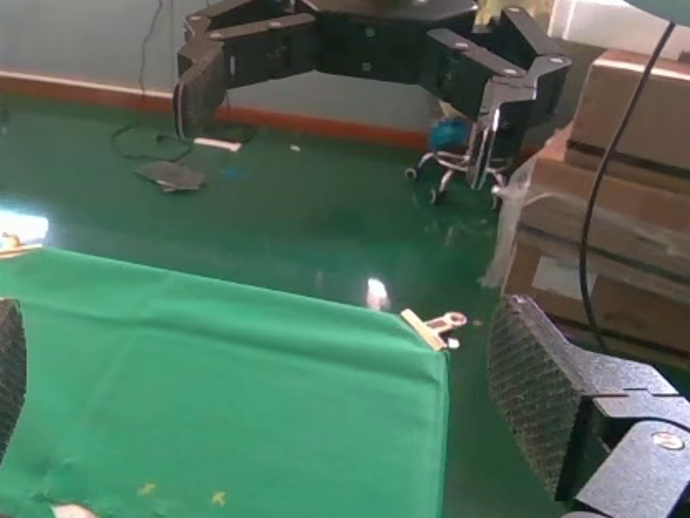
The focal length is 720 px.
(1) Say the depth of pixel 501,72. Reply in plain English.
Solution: Pixel 501,72 has a depth from the camera of 0.28 metres.
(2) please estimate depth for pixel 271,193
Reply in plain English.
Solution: Measured from the camera, pixel 271,193 is 2.50 metres away.
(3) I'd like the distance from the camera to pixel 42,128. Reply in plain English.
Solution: Relative to the camera, pixel 42,128 sits at a depth of 2.75 metres.
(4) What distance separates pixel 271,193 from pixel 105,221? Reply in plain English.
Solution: The straight-line distance between pixel 271,193 and pixel 105,221 is 0.59 metres.
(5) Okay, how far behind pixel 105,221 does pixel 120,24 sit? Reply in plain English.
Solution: The offset in depth of pixel 120,24 relative to pixel 105,221 is 0.71 metres.
